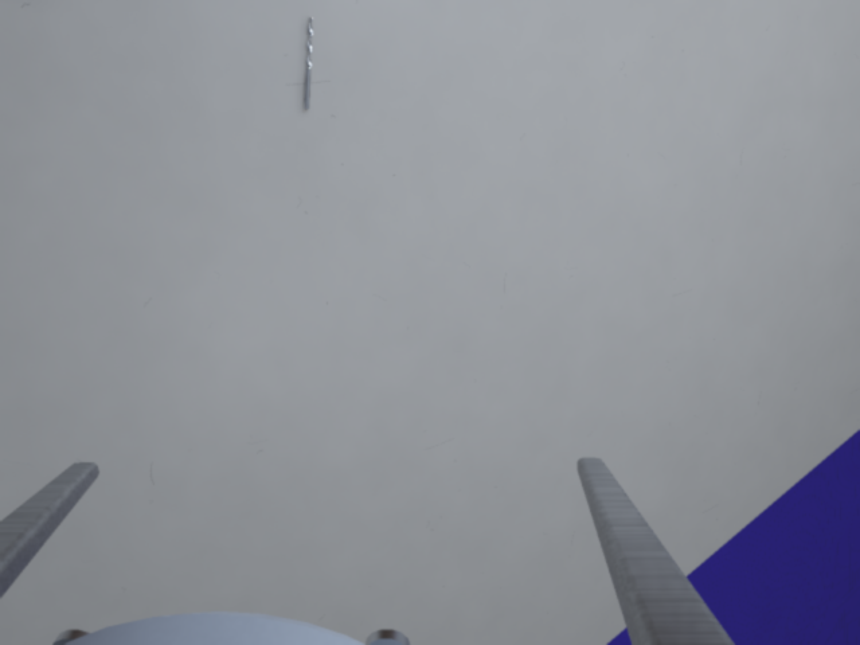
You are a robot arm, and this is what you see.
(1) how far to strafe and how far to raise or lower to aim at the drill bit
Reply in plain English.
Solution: Jog 63 millimetres left and 75 millimetres up.
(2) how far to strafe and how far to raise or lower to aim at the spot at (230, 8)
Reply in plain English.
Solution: Jog 103 millimetres left and 106 millimetres up.
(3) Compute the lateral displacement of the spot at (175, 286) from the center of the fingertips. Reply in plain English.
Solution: Looks like 145 millimetres left.
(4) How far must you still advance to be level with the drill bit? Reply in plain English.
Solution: 313 millimetres more.
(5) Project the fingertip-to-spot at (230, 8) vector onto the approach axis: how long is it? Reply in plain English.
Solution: Looks like 296 millimetres.
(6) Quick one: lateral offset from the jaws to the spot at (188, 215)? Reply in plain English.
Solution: 134 millimetres left.
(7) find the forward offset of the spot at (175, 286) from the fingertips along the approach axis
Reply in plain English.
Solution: About 255 millimetres, forward only.
